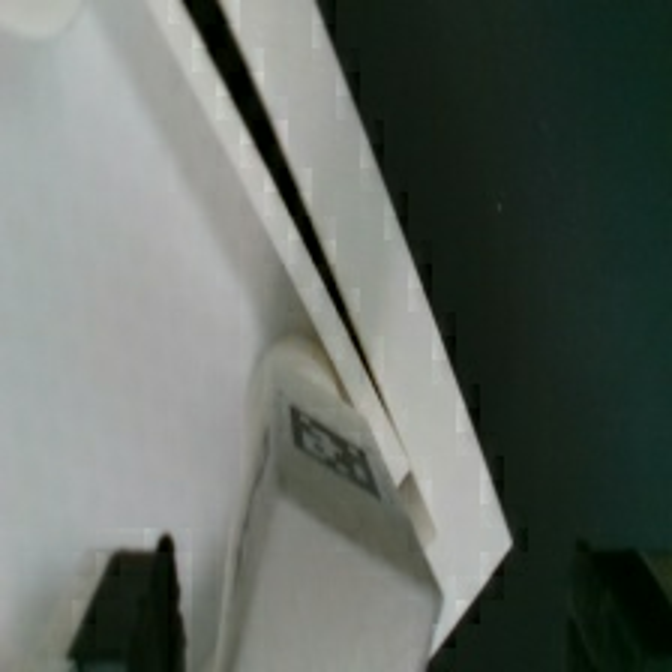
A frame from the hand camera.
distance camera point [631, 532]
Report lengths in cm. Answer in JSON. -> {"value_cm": 20}
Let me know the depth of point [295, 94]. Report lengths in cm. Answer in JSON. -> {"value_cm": 13}
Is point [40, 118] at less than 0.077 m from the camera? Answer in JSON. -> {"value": false}
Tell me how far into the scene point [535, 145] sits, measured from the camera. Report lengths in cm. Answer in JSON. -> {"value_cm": 17}
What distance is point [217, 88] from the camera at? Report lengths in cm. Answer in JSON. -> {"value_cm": 13}
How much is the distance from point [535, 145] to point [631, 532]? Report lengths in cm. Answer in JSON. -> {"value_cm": 11}
